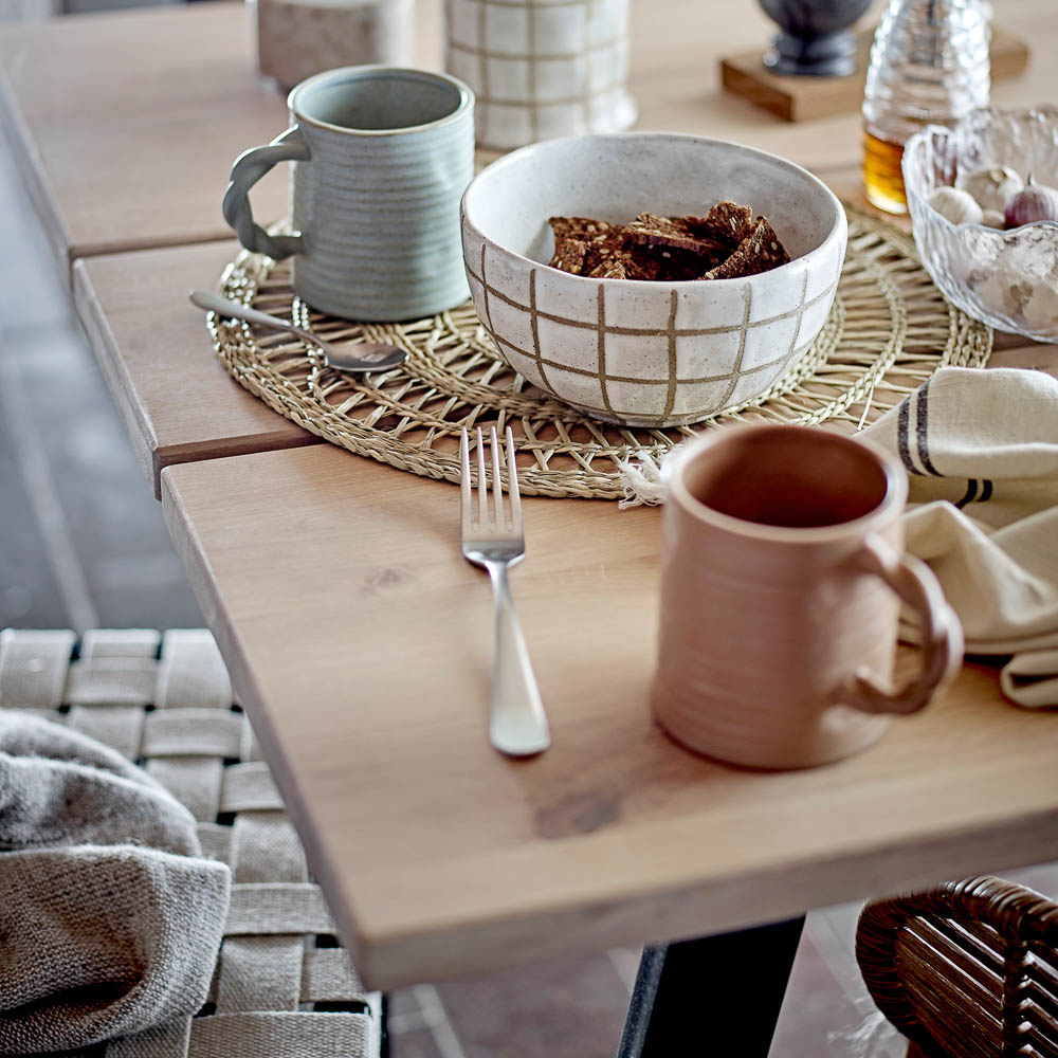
Which lies at a shorter distance from the camera: the wooden tray or the pink terracotta mug?
the pink terracotta mug
Which lies at a shorter distance from the camera: point x=524, y=815 or point x=564, y=498?
point x=524, y=815
Which lies at a shorter distance from the camera: the woven round placemat at x=558, y=435 or point x=271, y=11?
the woven round placemat at x=558, y=435
Which lies at a shorter distance from the camera: point x=482, y=24 or the ceramic bowl at x=636, y=316?
the ceramic bowl at x=636, y=316
The woven round placemat at x=558, y=435 and the wooden tray at x=839, y=88: distance?
approx. 484 mm
